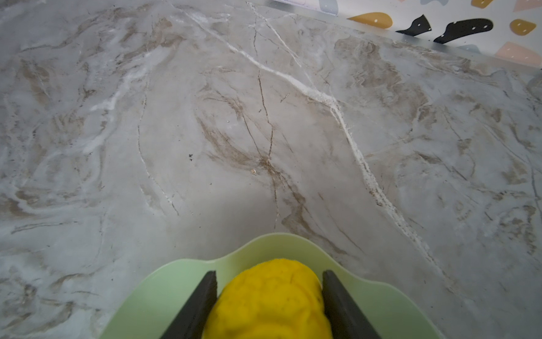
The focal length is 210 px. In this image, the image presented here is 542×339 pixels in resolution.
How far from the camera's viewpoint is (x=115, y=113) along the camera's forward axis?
8.52 inches

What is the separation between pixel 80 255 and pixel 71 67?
0.20 metres

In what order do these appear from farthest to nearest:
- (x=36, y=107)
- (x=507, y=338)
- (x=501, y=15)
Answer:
(x=501, y=15) → (x=36, y=107) → (x=507, y=338)

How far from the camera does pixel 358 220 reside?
18.9 centimetres

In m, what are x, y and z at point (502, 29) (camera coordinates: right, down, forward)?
(0.285, -0.161, 0.250)

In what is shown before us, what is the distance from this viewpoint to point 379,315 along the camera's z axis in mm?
116

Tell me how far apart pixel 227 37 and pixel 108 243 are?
24.1 cm

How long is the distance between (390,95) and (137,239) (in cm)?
28.8

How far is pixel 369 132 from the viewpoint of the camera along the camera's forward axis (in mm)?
216

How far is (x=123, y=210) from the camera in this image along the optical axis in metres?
0.19

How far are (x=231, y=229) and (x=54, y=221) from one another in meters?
0.16

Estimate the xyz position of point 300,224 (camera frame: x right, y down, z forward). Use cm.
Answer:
(2.7, 4.6, 18.7)

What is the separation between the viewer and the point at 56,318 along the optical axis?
0.530ft

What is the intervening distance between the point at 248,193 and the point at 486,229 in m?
0.22

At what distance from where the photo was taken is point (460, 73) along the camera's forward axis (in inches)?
9.54

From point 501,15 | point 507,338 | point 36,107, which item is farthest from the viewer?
point 501,15

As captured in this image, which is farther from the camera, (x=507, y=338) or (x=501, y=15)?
(x=501, y=15)

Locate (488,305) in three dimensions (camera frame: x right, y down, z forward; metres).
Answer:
(0.176, 0.102, 0.170)

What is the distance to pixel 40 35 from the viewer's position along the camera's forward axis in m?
0.25

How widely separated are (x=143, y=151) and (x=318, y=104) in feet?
0.61

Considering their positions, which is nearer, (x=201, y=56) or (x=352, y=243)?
(x=352, y=243)

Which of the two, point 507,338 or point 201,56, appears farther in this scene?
point 201,56

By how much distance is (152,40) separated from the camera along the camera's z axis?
0.813ft
